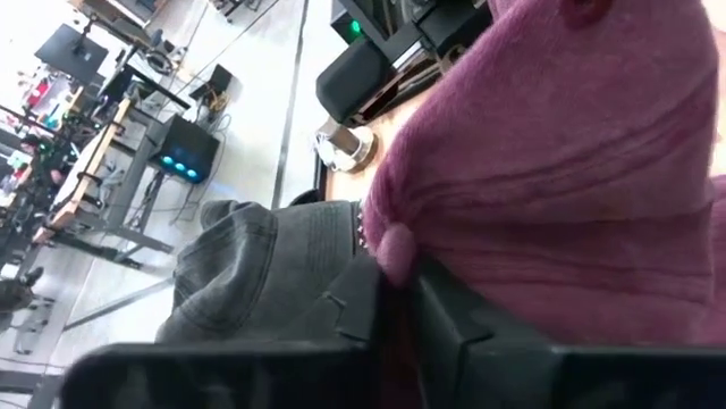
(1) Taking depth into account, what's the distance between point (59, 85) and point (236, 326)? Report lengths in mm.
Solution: About 4349 millimeters.
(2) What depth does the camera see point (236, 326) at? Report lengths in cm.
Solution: About 31.9 centimeters.
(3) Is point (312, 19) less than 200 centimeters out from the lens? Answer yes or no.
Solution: No.
